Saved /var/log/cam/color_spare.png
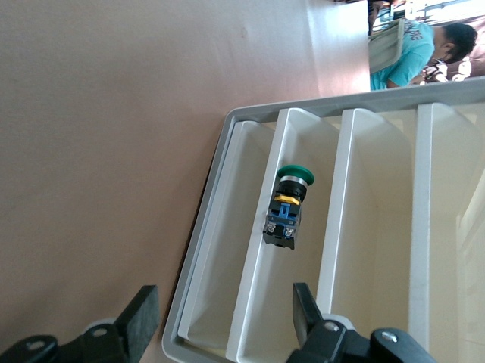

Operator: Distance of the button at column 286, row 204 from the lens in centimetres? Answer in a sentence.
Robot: The button at column 286, row 204 has a depth from the camera of 27.4 centimetres.
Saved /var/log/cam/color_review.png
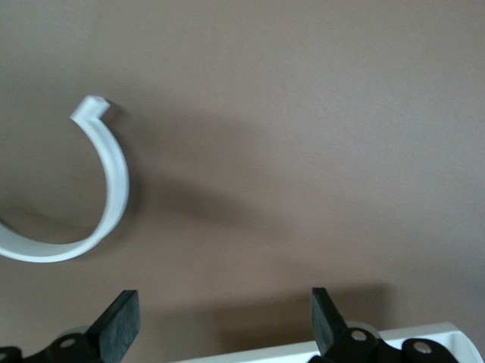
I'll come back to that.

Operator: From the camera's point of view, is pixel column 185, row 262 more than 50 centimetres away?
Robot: No
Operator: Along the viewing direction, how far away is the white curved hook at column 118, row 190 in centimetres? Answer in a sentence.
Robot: The depth of the white curved hook at column 118, row 190 is 26.5 centimetres.
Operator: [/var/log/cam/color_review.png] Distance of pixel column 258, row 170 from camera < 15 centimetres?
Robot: No
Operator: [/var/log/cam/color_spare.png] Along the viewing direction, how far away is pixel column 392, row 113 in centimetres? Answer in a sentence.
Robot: The distance from the camera to pixel column 392, row 113 is 28.9 centimetres.
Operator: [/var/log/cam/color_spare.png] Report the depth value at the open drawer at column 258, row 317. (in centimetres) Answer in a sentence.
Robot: Along the camera's viewing axis, the open drawer at column 258, row 317 is 26.3 centimetres out.
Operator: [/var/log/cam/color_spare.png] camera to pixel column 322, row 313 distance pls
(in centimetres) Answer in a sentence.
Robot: The camera depth at pixel column 322, row 313 is 22.9 centimetres.
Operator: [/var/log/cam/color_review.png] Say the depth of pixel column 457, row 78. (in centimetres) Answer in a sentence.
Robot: Pixel column 457, row 78 has a depth from the camera of 25.4 centimetres.
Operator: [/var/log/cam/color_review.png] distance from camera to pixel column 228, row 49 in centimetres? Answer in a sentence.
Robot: The distance between the lens and pixel column 228, row 49 is 25.0 centimetres.
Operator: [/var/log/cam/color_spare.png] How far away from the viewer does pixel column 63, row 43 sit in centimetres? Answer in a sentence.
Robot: The distance between the lens and pixel column 63, row 43 is 19.7 centimetres.
